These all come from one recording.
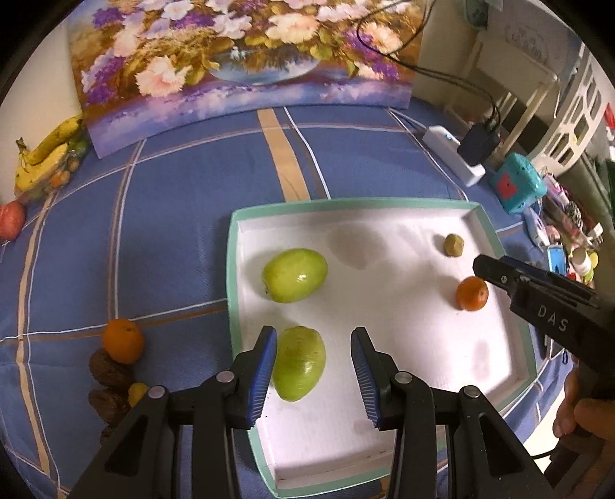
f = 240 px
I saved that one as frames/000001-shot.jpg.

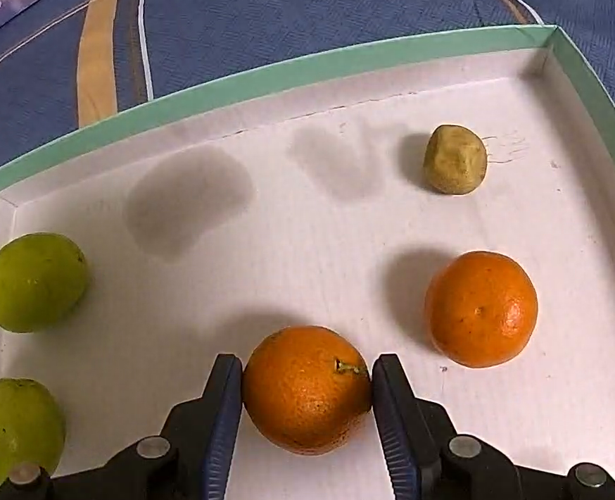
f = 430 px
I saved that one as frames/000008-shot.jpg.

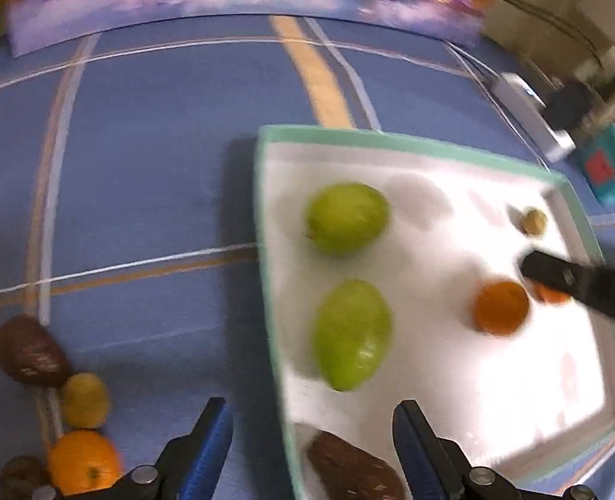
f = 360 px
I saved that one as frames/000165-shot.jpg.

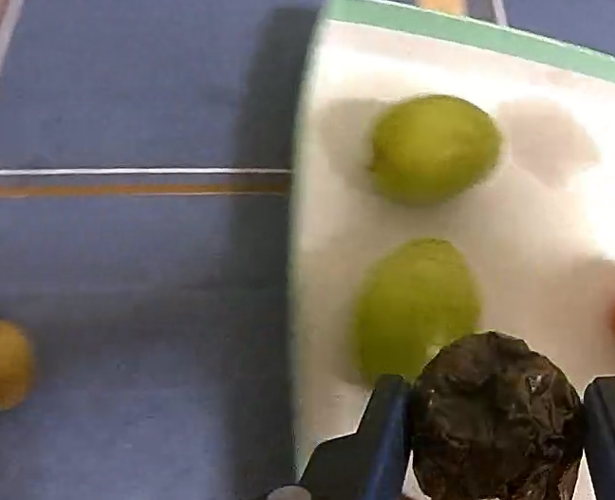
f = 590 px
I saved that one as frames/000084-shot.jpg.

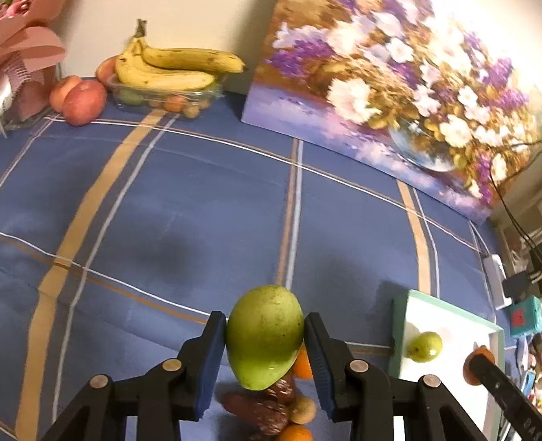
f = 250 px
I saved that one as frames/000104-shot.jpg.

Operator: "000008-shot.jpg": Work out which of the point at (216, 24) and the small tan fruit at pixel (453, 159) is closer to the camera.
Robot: the small tan fruit at pixel (453, 159)
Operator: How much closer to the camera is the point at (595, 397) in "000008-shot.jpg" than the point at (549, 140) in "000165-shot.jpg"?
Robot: 212 millimetres
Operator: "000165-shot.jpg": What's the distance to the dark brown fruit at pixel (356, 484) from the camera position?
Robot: 127 millimetres
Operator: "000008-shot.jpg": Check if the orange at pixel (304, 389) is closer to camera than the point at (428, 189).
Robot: yes
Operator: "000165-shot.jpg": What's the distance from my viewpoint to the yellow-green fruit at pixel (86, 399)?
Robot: 125 millimetres
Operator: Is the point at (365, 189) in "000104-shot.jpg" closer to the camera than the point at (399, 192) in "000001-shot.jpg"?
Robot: no
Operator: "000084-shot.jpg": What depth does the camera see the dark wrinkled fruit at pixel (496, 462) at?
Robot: 103 millimetres
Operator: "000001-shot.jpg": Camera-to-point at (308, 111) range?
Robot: 312 millimetres
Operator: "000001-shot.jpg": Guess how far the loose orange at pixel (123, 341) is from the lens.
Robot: 132 millimetres
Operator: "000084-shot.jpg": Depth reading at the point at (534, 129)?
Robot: 242 millimetres
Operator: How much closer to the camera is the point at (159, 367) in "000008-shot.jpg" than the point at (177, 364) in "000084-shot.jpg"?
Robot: 28 millimetres
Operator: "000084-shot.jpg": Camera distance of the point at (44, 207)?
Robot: 192 millimetres
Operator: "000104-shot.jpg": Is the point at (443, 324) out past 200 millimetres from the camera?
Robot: yes
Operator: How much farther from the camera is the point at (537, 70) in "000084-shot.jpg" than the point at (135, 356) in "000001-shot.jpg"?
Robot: 103 millimetres
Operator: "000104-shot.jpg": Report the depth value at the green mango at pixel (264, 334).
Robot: 92 millimetres
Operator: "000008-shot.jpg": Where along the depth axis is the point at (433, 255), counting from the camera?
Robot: 149 millimetres
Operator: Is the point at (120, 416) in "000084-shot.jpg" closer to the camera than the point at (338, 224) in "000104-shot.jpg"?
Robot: yes
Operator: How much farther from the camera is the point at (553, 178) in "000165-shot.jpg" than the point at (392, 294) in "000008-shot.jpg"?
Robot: 131 millimetres
